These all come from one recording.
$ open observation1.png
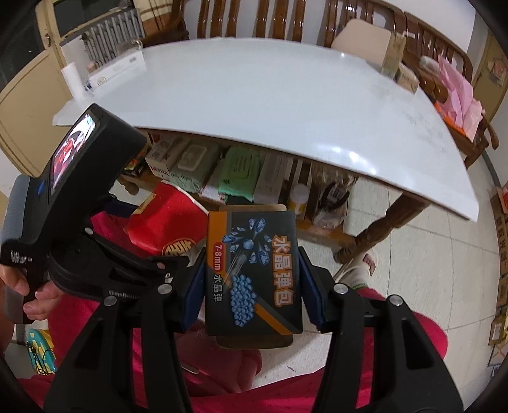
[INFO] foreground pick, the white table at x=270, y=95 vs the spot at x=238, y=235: the spot at x=238, y=235
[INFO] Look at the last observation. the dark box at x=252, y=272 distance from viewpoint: 9.6 cm
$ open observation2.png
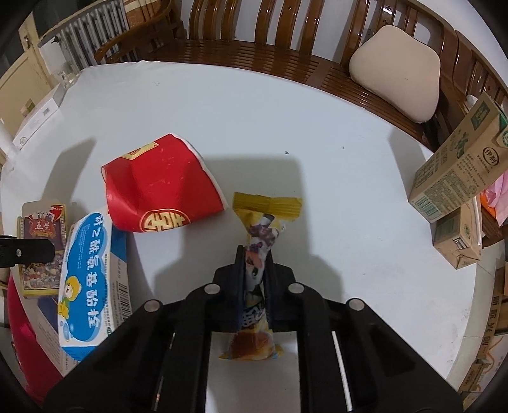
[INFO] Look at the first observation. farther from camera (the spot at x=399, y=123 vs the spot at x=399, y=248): the spot at x=399, y=248
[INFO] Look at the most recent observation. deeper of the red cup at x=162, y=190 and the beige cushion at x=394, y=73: the beige cushion
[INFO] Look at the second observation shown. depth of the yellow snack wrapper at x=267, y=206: 10.5 cm
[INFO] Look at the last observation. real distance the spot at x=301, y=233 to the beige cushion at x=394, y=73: 82.5 cm
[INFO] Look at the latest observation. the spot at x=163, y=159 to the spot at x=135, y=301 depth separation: 3.4 cm
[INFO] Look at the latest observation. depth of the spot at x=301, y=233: 13.6 cm
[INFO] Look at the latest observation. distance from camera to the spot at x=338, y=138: 17.8 cm
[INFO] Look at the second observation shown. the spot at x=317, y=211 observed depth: 14.4 cm
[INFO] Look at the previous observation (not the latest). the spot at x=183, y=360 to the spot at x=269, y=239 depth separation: 15.0 cm
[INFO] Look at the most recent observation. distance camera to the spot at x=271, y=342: 9.3 cm
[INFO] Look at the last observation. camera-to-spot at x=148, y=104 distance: 20.6 cm
